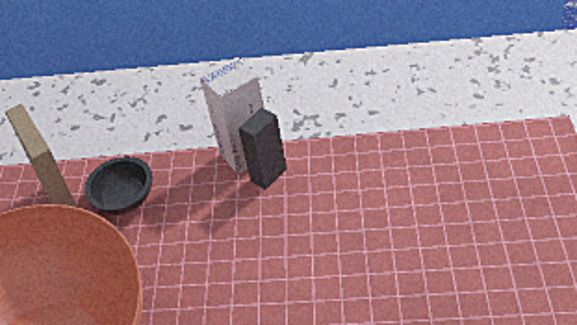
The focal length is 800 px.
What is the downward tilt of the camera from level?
47°

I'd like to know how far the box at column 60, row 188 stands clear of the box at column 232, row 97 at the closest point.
0.117m

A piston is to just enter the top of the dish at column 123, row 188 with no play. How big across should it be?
0.044m

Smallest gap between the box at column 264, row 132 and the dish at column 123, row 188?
0.073m

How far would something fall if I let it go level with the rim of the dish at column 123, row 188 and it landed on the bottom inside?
0.013m

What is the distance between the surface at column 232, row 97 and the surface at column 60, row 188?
0.138m

